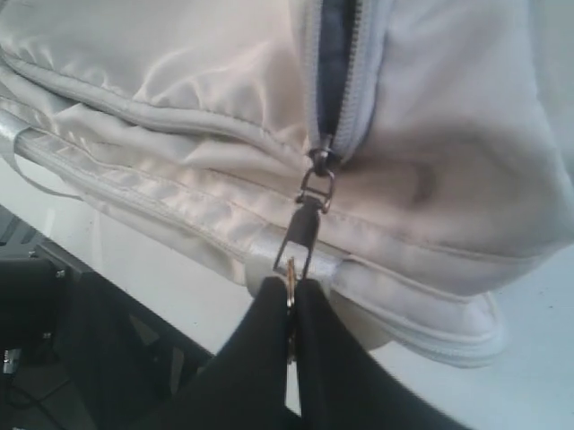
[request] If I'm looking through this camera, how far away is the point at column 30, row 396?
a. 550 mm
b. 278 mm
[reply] a
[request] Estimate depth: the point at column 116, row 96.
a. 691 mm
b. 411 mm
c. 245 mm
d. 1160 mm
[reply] c
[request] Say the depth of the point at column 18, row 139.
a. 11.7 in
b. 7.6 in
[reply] a
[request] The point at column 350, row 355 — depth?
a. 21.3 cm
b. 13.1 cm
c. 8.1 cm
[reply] c
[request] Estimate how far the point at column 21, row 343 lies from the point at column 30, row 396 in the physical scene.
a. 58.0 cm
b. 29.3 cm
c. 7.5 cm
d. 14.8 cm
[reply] c
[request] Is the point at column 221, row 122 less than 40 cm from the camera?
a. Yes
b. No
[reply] a
